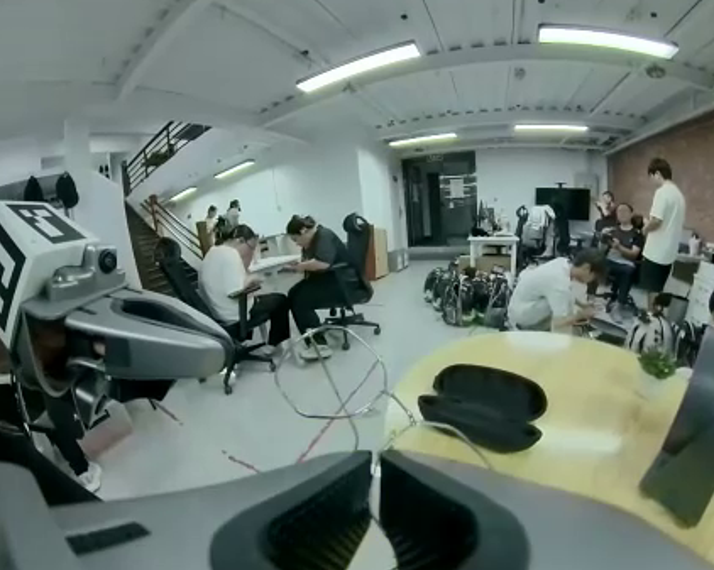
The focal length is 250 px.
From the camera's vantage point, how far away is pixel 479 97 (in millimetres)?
3237

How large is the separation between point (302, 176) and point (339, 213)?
1024 millimetres

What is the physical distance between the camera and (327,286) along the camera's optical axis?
2.128 metres

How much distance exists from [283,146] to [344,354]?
4339mm

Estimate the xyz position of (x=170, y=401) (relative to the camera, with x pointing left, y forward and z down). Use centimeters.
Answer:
(143.7, 157.9, 82.9)

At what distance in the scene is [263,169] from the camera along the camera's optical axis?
4.877 metres

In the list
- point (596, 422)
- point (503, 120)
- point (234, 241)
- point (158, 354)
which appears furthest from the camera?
point (503, 120)

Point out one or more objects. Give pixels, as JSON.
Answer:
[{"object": "glasses", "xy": [484, 406]}]

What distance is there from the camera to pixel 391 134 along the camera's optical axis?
176.71 inches

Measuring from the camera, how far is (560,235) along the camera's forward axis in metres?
4.566

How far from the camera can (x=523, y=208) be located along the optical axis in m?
3.074

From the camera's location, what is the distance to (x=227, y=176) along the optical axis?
5189mm

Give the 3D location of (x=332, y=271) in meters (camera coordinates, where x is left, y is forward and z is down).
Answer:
(0.201, 2.096, -0.113)

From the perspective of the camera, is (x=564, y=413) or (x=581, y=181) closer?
(x=564, y=413)

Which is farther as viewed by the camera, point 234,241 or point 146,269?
point 146,269

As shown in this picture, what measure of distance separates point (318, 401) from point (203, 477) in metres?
0.775

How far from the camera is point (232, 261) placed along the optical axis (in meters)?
1.664

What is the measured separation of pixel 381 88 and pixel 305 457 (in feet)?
13.487
